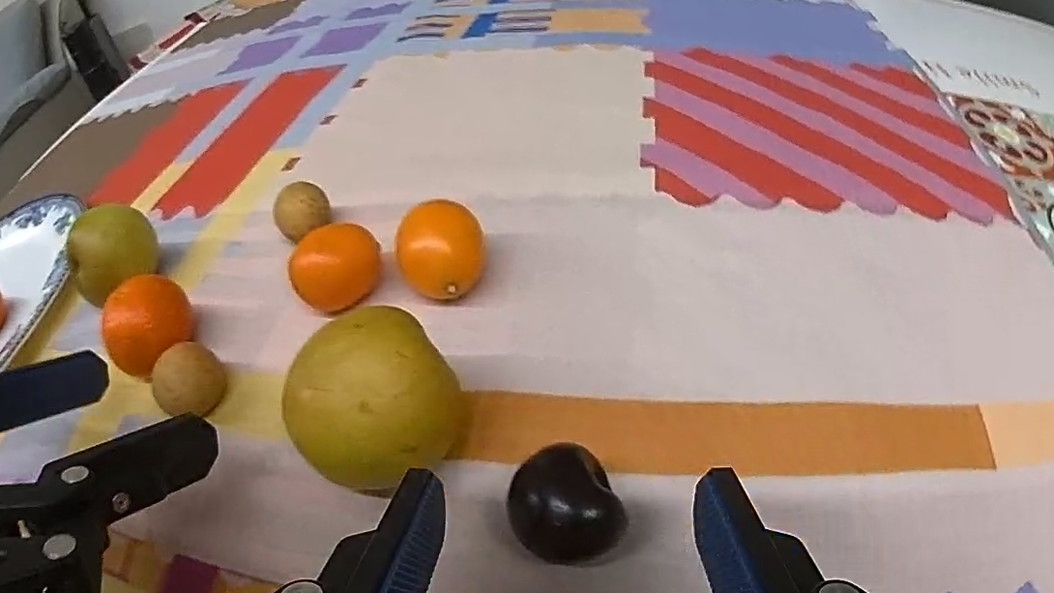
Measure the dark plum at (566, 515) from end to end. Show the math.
Actual span ≈ 2.9 cm
Edges: (533, 454), (591, 561)
Apparent span = √((591 - 533)² + (561 - 454)²) = 122 px
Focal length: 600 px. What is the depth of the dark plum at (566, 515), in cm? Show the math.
Distance = focal length · actual span / apparent span = 600 · 2.9 / 122 = 14.3 cm
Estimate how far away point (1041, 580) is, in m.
0.121
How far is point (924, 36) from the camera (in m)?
0.395
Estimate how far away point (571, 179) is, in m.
0.257
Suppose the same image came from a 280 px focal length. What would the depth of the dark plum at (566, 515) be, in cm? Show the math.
Distance = focal length · actual span / apparent span = 280 · 2.9 / 122 = 6.7 cm
